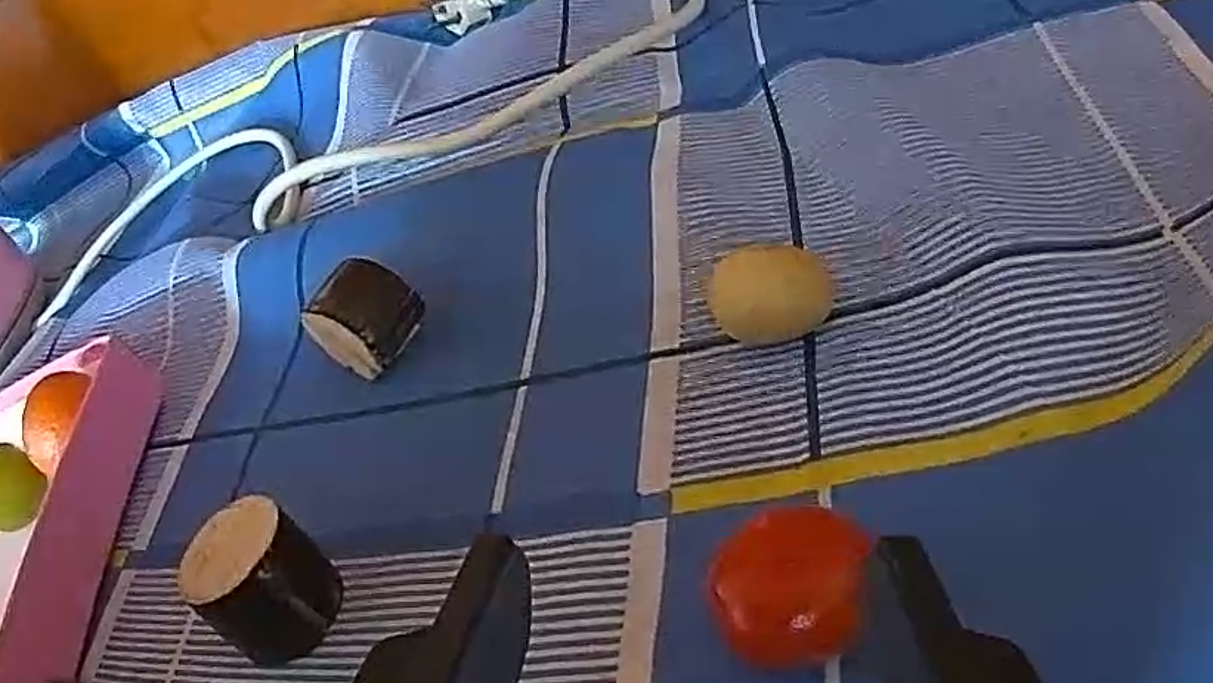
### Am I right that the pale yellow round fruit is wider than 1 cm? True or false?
True.

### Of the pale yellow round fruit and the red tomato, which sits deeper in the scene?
Between the pale yellow round fruit and the red tomato, the one lying at greater depth is the pale yellow round fruit.

